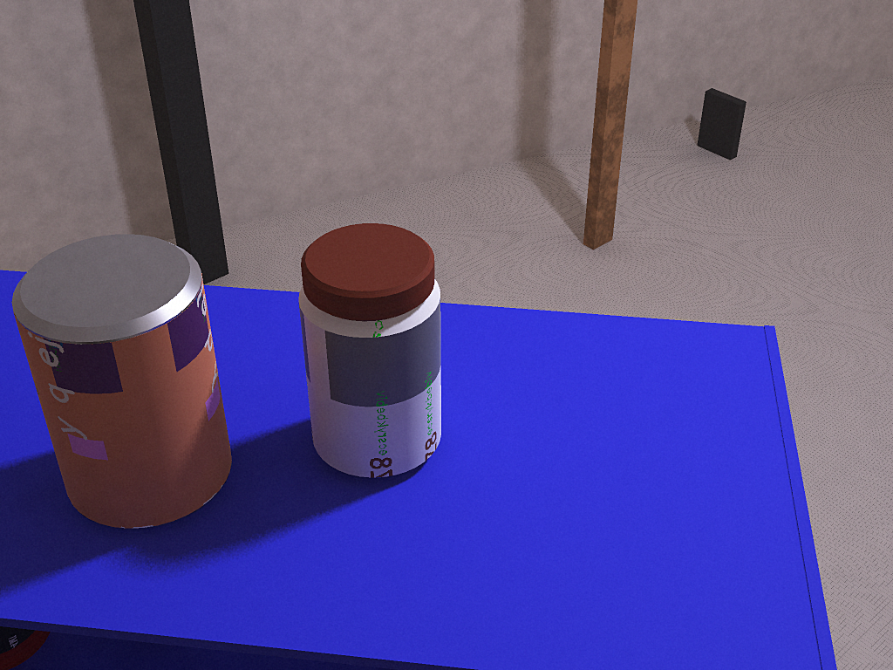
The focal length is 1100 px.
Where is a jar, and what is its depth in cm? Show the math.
Position in the image: (371, 348)
Opposite edges: (368, 223), (372, 477)
Apparent size = sqrt((372 - 368)^2 + (477 - 223)^2) = 254 px
Real size ≈ 11.4 cm
Depth = focal length * real size / apparent size = 1100 * 11.4 / 254 = 49.4 cm
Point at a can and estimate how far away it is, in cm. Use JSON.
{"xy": [126, 378], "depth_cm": 42.5}
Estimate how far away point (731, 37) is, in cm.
378.3
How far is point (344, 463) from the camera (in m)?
0.495
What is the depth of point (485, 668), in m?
0.422
